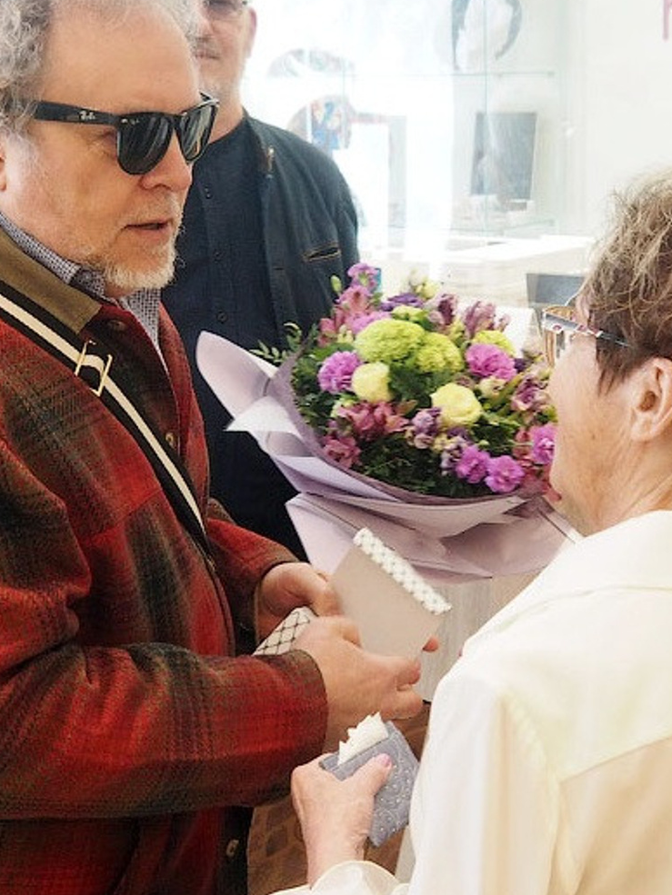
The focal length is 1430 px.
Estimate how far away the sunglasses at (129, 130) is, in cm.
118.5
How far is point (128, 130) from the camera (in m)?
1.159
